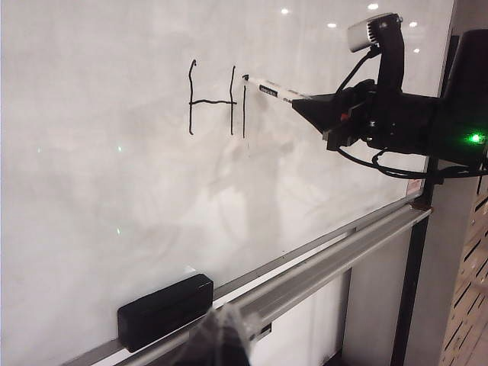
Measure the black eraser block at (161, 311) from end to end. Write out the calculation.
Real span: about 12.9 cm
Endpoints: (118, 333), (213, 286)
Span in the image = sqrt((213 - 118)^2 + (333 - 286)^2) = 106 px
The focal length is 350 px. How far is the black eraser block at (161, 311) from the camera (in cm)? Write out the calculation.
Distance from the camera = focal length * real span / span in the image = 350 * 12.9 / 106 = 42.6 cm
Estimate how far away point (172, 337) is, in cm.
46.6
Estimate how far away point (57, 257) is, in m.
0.343
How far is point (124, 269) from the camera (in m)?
0.401
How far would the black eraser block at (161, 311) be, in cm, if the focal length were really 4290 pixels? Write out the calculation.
Distance from the camera = focal length * real span / span in the image = 4290 * 12.9 / 106 = 522.1 cm
